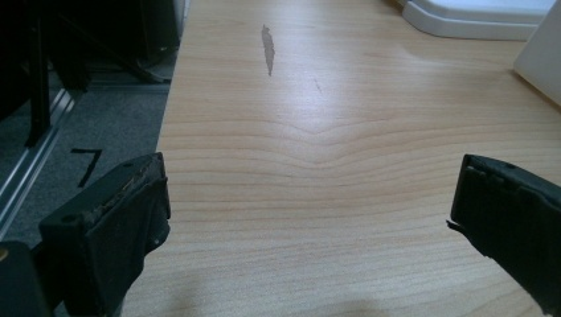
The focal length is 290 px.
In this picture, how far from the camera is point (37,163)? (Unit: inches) 42.8 in.
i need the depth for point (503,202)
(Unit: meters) 0.078 m.
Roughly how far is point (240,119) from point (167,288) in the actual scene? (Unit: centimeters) 12.6 cm.
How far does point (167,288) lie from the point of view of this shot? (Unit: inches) 5.0 in.
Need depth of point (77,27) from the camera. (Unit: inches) 48.0 in.
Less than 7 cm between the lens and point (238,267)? No.
